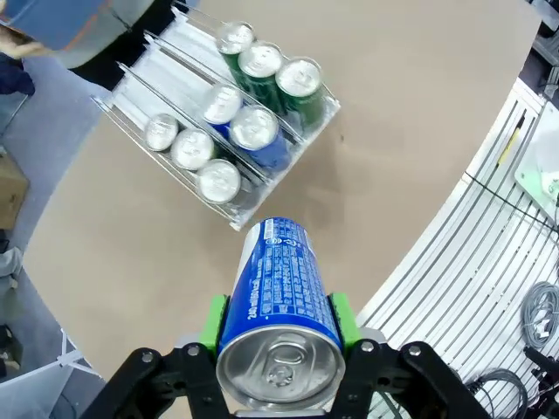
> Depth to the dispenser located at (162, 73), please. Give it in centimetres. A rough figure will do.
The dispenser located at (162, 73) sits about 52 centimetres away.
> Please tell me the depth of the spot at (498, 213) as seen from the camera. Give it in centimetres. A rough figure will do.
Its depth is about 54 centimetres.
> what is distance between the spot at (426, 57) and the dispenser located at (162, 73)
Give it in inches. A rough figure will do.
roughly 19 inches
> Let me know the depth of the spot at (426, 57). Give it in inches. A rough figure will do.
Somewhere near 18 inches.
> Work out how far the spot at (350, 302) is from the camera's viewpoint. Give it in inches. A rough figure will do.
Roughly 17 inches from the viewpoint.
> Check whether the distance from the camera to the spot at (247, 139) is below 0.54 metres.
Yes.
